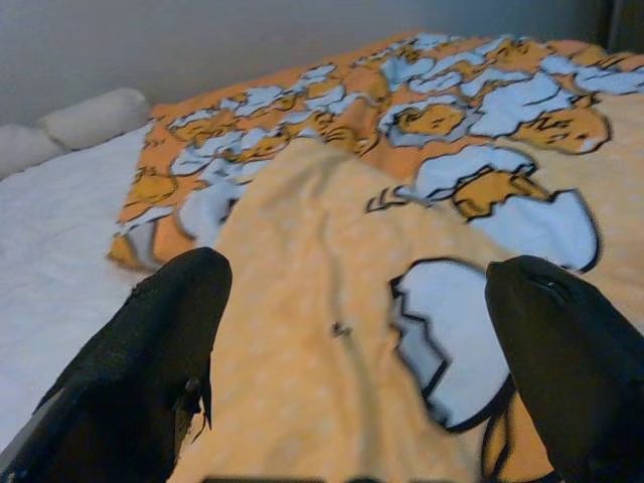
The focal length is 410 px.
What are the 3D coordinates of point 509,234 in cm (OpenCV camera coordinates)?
(17.5, -0.8, 38.9)

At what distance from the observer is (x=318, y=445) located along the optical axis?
0.843ft

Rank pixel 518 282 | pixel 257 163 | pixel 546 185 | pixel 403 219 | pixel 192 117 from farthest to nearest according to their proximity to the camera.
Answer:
1. pixel 192 117
2. pixel 257 163
3. pixel 546 185
4. pixel 403 219
5. pixel 518 282

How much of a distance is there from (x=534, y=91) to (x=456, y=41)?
47.0 cm

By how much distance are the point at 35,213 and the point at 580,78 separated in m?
1.00

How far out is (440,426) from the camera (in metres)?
0.25

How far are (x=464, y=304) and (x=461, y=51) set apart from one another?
2.778 feet

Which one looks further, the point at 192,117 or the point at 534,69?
the point at 192,117

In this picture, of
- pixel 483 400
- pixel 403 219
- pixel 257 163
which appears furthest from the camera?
pixel 257 163

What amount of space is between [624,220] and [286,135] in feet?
1.80

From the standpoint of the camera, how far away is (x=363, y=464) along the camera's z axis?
9.66 inches

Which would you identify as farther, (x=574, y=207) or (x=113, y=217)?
(x=113, y=217)

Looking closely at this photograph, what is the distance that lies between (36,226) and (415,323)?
748mm

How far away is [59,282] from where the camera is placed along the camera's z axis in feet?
1.82

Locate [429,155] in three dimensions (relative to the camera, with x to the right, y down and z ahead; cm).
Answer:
(14.0, -11.8, 55.3)

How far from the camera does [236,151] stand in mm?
760

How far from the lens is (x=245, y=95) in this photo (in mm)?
1094

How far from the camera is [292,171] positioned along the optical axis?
0.45 metres

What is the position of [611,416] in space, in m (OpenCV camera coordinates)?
(0.043, 0.026, 0.061)

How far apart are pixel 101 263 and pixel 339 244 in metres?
0.38

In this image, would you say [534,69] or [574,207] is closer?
[574,207]

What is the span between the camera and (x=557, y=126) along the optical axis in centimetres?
53.3

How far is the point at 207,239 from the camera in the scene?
42.9 centimetres
